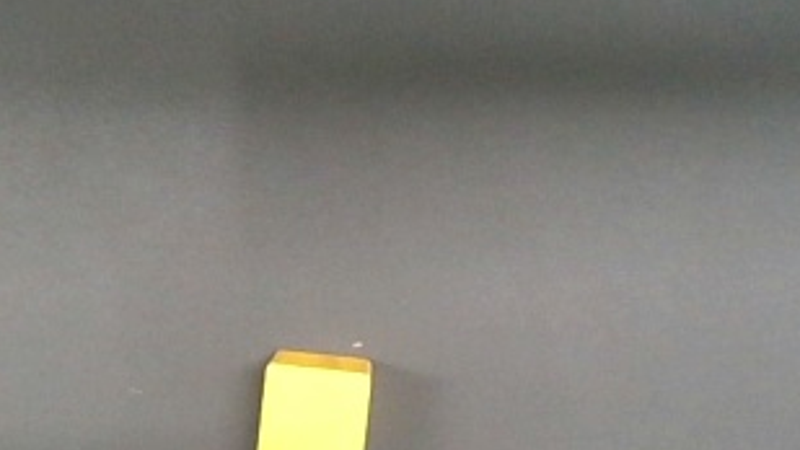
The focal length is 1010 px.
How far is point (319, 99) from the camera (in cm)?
51.5
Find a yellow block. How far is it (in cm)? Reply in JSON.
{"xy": [314, 407], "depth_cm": 47.8}
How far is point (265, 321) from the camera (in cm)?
52.7
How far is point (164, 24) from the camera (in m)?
0.515
